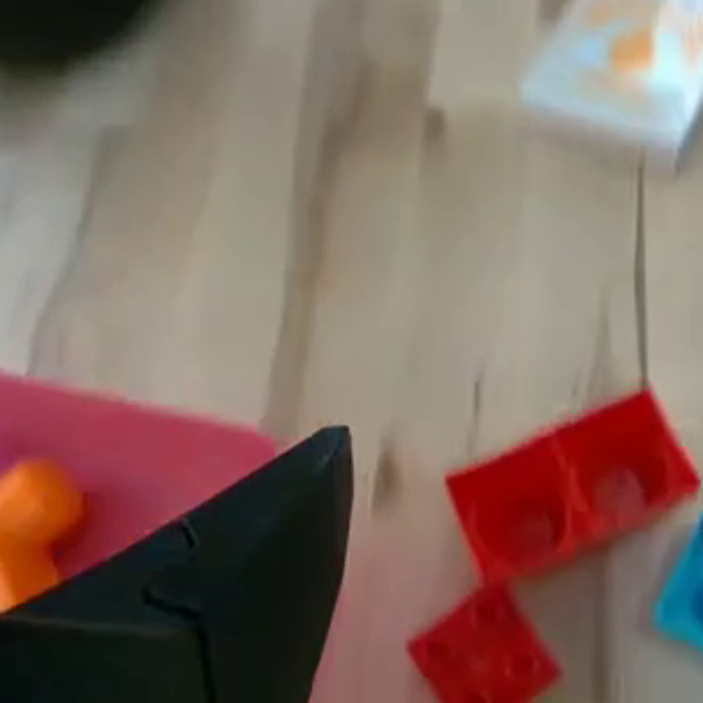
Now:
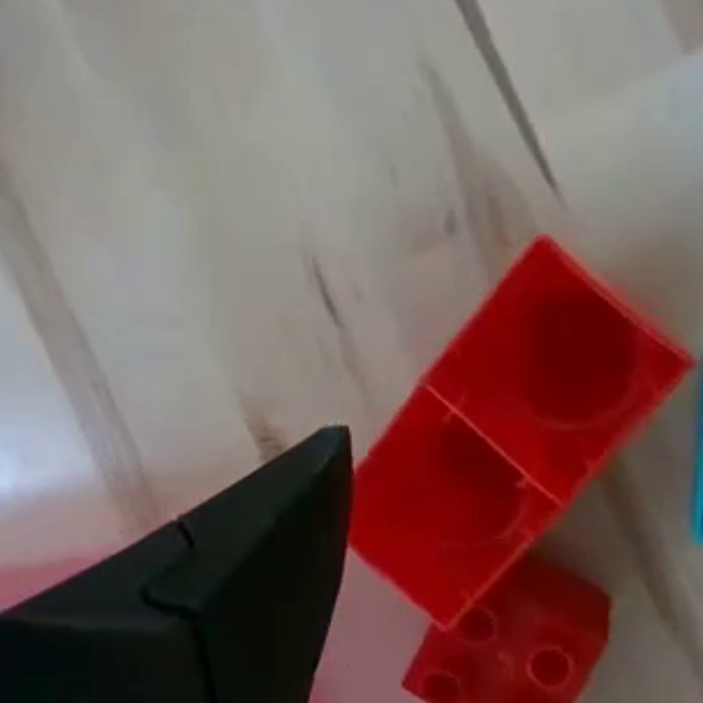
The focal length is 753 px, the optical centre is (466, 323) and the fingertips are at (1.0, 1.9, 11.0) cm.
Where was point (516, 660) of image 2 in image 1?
[500, 653]
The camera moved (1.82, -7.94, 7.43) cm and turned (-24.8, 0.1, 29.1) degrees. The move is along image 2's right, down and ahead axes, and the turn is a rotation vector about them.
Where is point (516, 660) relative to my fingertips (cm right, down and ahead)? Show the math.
Same point in image 1: (500, 653)
Lens distortion: small
Corrected for the turn = (500, 653) rotated by (24.8, -0.1, -29.1) degrees = (562, 269)
Parallax in y = 269 − 660 = -391 px
Pixels from centre = 269 − 323 = -54 px
Depth = (focal length × move down − pixels from centre × move ahead) / parallax = (753 × (-7.94) − (-54) × 7.43) / (-391) = (-5978.82 − (-401.22)) / (-391) = -5577.6 / (-391) = 14.3 cm
Right of the camera = (x − centre x) × depth / focal length = (516 − 466) × 14.3 / 753 = 0.9 cm
Down from the camera = (y − centre y) × depth / focal length = (660 − 323) × 14.3 / 753 = 6.4 cm
From the fingertips = (right, down, depth) − fingertips = (0.9, 6.4, 14.3) − (1.0, 1.9, 11.0) = (-0.1, 4.5, 3.3) cm
Would closing now pinch that exact spot? no
